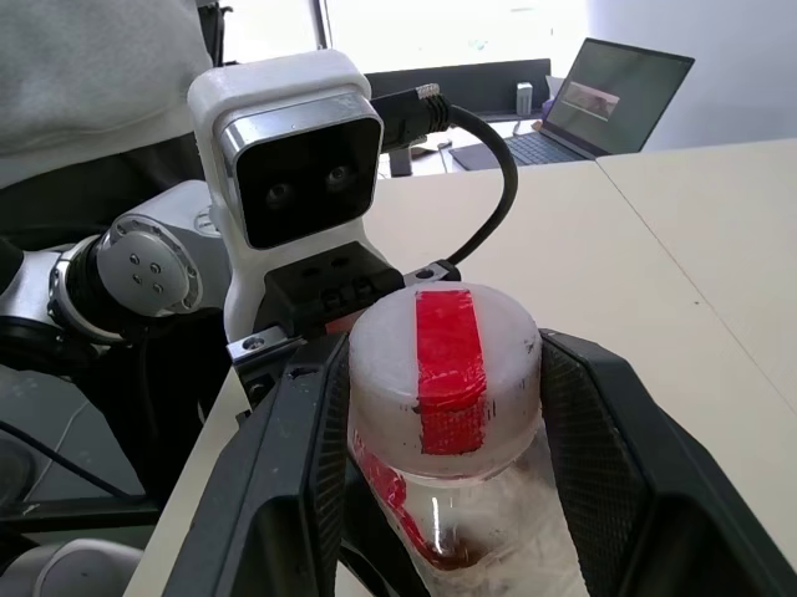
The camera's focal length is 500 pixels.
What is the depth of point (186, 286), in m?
0.232
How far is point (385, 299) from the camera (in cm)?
11.2
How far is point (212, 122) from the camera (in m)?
0.115
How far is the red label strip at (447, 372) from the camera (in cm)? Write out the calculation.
Actual size ≈ 1.1 cm
Edge pixels: (419, 372), (483, 372)
Size in the image = 483 − 419 = 64 px
Distance = focal length × actual size ÷ size in the image = 500 × 1.1 ÷ 64 = 8.6 cm
